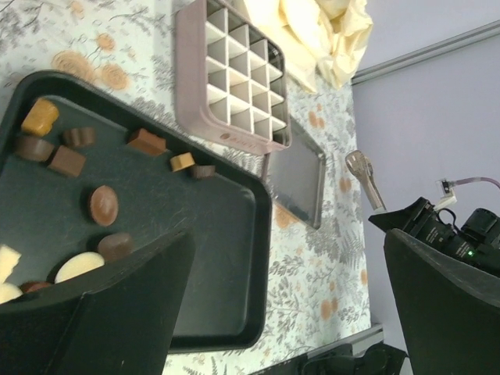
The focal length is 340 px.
Query: Tell me the sideways offset of the small brown square chocolate at (x=68, y=160) relative to the end effector.
Result: left: 0.199 m
Query: Given the gripper's current pointing direction, how far ahead of the fingertips is the small brown square chocolate at (x=68, y=160)?
Result: 0.128 m
